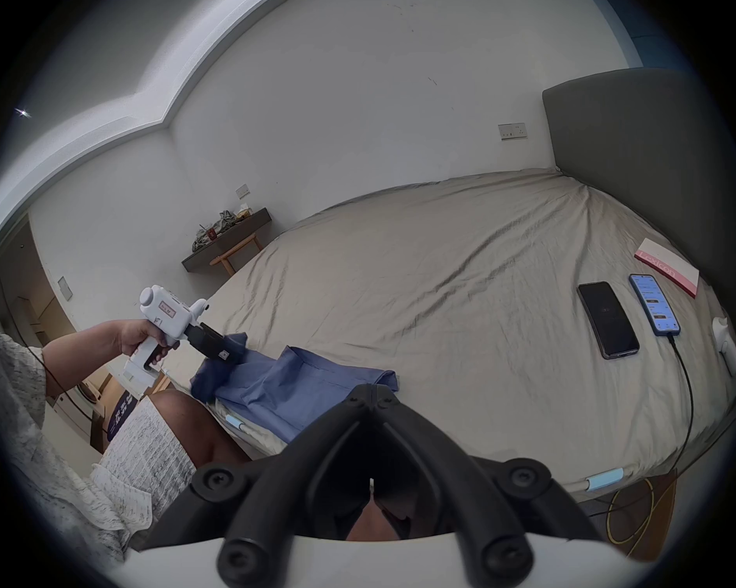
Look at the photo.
Question: Less than 3.5 metres from the camera: is that where the spot at pixel (328,186) is? Answer yes or no.
Answer: yes

Question: what depth is the spot at pixel (187,227) at
No need to be exact.
Answer: 1.81 metres

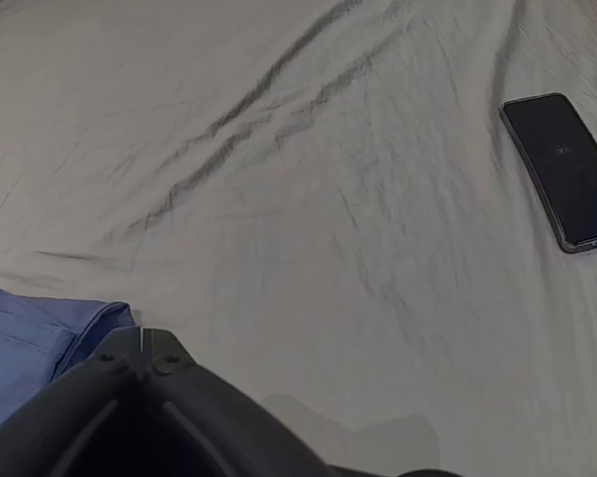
Question: Less than 0.6 metres from the camera: is that where the spot at pixel (170,145) is? Answer yes or no.
Answer: yes

Question: what depth is the spot at pixel (400,42) at
No need to be exact.
Answer: 0.47 metres

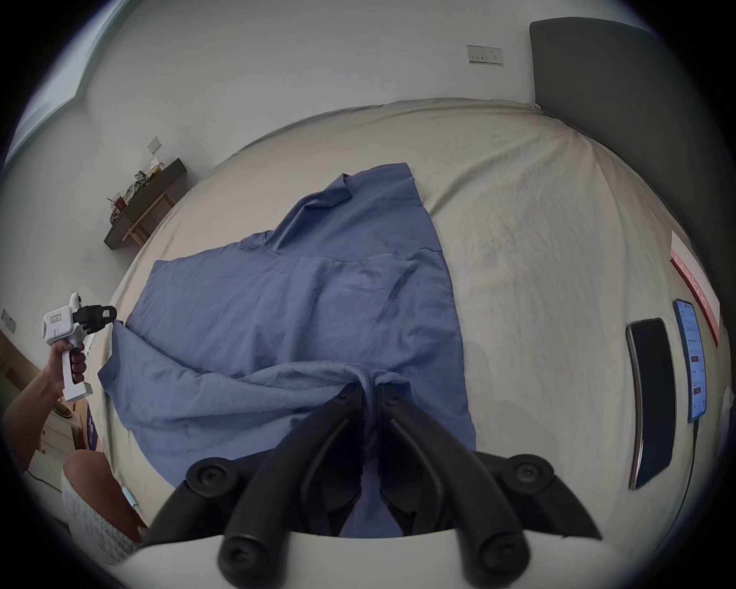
Question: Less than 0.15 metres from the camera: is that where the spot at pixel (341,240) is? Answer yes or no.
Answer: no

Question: what depth is the spot at pixel (416,198) at
No need to be exact.
Answer: 0.24 metres

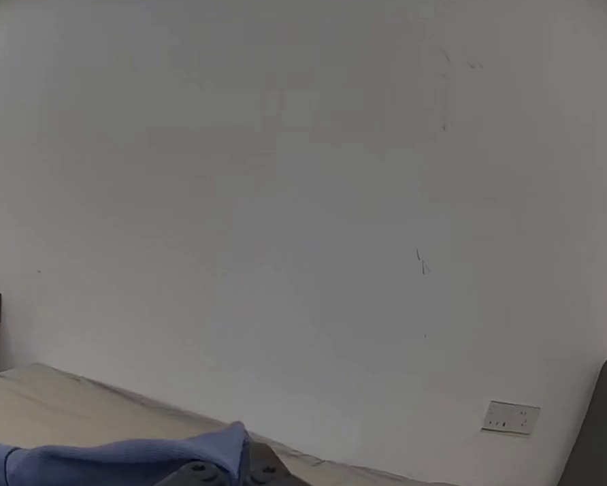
Question: Less than 2 metres from the camera: is that where the spot at pixel (430,376) is? Answer yes or no.
Answer: yes

Question: what depth is the spot at pixel (251,375) at
No need to be exact.
Answer: 1.12 metres

